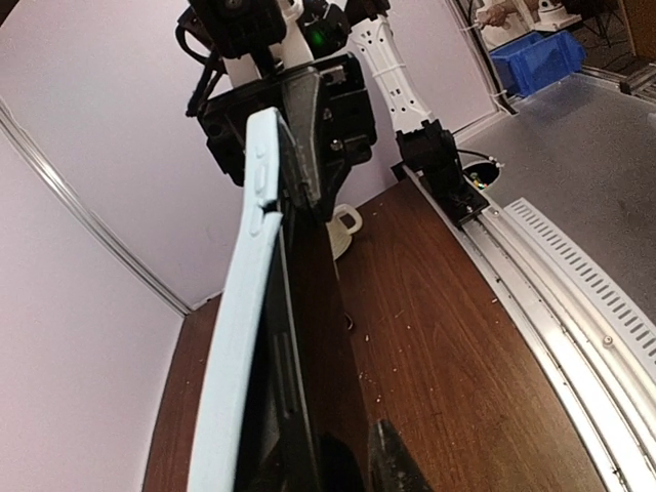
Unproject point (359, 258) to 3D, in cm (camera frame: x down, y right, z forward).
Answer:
(0.4, 4.0, 62.8)

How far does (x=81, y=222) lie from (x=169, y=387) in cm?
49.4

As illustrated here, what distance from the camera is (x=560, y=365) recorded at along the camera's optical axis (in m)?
0.292

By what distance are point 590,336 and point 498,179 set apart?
0.343 meters

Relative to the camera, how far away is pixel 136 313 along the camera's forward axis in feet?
2.570

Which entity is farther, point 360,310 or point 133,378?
point 133,378

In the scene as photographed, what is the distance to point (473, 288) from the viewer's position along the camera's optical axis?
17.10 inches

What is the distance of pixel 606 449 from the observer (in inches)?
8.16

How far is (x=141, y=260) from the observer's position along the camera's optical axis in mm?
866

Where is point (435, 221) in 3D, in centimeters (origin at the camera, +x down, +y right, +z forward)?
(-6.0, 16.9, 57.9)

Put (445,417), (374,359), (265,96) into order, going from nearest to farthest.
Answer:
(265,96) → (445,417) → (374,359)

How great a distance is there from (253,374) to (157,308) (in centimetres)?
93.6

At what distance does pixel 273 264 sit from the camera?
8.2 cm

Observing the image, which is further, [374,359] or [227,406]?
[374,359]

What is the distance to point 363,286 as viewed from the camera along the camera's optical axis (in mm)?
568

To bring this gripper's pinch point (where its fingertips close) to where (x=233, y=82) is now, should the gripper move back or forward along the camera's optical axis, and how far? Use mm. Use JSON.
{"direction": "forward", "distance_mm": 79}

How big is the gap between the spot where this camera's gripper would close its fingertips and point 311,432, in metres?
0.036

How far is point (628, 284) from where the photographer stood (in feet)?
0.954

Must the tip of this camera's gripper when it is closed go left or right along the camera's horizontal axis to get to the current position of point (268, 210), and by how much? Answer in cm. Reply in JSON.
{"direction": "left", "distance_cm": 2.0}

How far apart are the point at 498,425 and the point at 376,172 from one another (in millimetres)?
619

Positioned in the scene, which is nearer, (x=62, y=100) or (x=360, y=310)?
(x=360, y=310)

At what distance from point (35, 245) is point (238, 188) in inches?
20.29

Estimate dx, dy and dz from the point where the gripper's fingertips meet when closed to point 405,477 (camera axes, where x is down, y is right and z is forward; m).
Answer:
(-0.006, 0.013, -0.031)

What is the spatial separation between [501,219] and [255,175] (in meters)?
0.475

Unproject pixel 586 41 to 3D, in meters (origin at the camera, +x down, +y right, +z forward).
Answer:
(-2.113, 2.454, 2.321)

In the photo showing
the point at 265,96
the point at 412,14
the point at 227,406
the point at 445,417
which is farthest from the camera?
the point at 412,14

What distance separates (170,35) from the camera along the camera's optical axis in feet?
1.863
